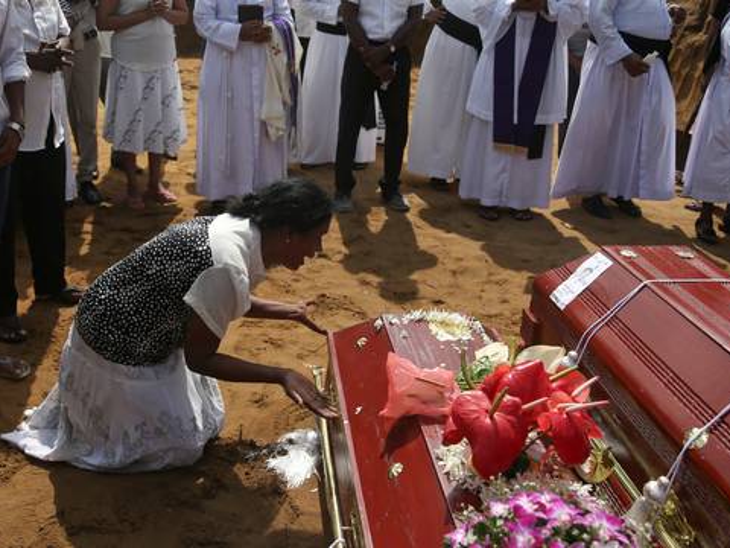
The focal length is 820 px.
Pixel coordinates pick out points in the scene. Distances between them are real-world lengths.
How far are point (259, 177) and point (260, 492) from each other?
299cm

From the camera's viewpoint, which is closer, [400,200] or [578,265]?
[578,265]

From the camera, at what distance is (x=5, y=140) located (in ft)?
9.66

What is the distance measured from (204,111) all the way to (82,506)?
10.3ft

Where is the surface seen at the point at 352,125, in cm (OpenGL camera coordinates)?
(-9, 104, -572)

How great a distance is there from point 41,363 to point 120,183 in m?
2.62

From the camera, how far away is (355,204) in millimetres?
6012

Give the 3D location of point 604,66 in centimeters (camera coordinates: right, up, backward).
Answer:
(173, 150, -590)

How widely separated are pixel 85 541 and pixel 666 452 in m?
1.80

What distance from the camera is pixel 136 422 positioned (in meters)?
2.81

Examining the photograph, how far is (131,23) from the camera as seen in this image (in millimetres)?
4841

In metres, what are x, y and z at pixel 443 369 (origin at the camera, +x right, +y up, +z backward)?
(0.23, -0.29, -2.46)

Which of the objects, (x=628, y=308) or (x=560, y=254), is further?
(x=560, y=254)

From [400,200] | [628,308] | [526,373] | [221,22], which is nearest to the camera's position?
[526,373]

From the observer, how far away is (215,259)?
2.47 meters

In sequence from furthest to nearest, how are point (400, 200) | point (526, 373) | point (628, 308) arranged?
point (400, 200) > point (628, 308) > point (526, 373)

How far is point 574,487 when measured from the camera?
1826 millimetres

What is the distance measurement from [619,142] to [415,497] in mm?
4754

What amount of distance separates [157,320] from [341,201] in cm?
325

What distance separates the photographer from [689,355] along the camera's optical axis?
2.20 m

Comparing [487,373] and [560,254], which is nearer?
[487,373]

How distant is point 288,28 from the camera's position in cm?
519

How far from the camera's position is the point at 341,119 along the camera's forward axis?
574 centimetres
